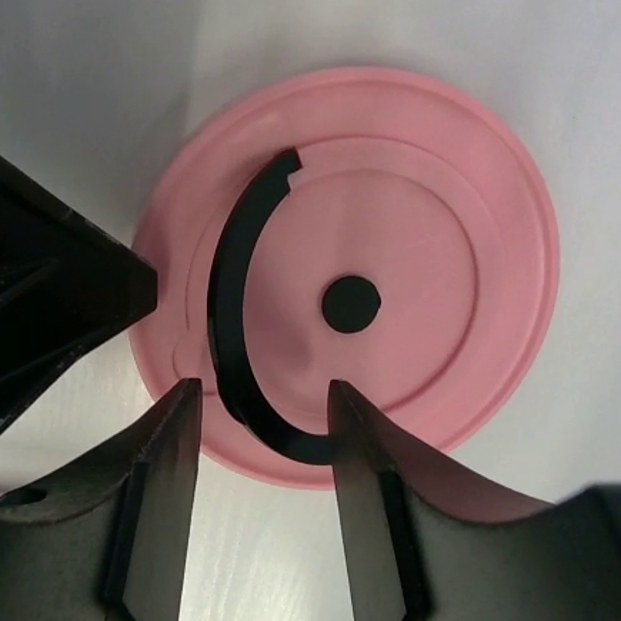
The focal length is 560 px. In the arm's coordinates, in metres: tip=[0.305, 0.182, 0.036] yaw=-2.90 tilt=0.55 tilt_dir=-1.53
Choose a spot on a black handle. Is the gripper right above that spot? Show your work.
Black handle: pixel (226, 300)
Spot straight below the gripper: (263, 392)
Offset right in the picture ~ -0.009 m
Offset up in the picture ~ 0.025 m
Picture right, in the arm's axes = (cos(yaw), sin(yaw)) = (cos(-2.90), sin(-2.90)) = (-0.971, -0.239)
Picture up, in the arm's axes = (-sin(yaw), cos(yaw)) = (0.239, -0.971)
Move = offset right * picture right + offset up * picture up = -0.009 * (-0.971, -0.239) + 0.025 * (0.239, -0.971) = (0.015, -0.022) m
Goal = tip + move = (0.305, 0.182) + (0.015, -0.022) = (0.320, 0.160) m
Length of the move = sqrt(0.015**2 + (-0.022)**2) = 0.027 m
Lined up (within 0.02 m)? 0.027 >= 0.02, so no
